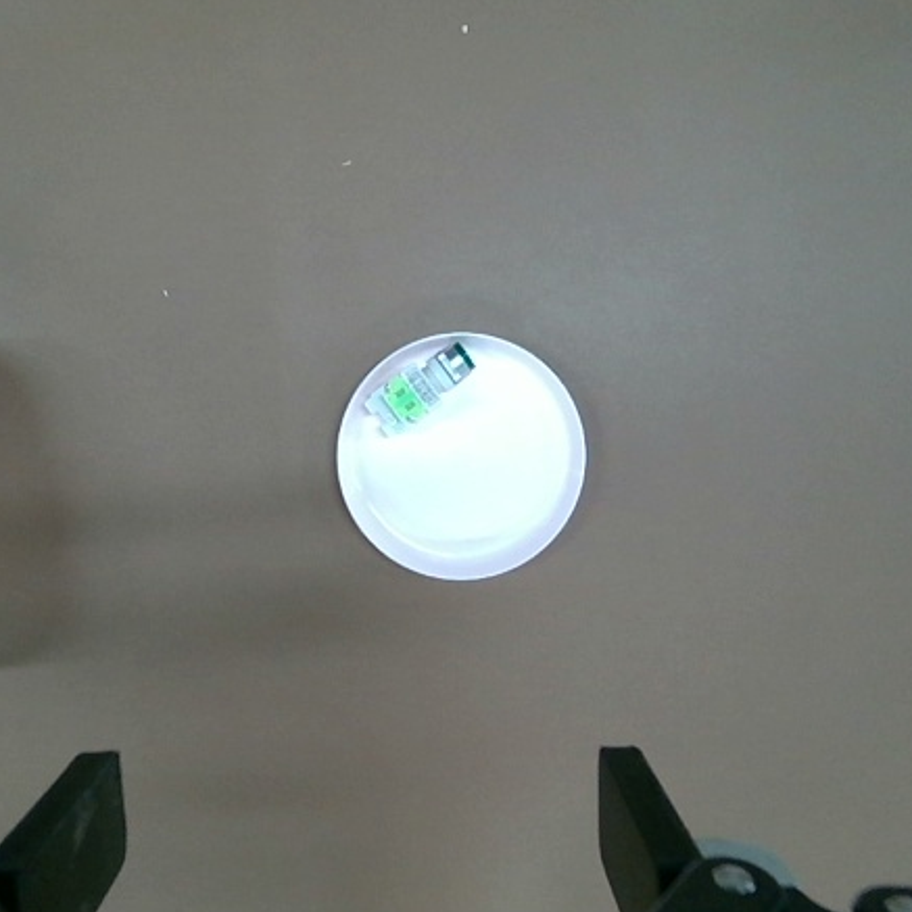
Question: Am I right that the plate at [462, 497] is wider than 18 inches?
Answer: no

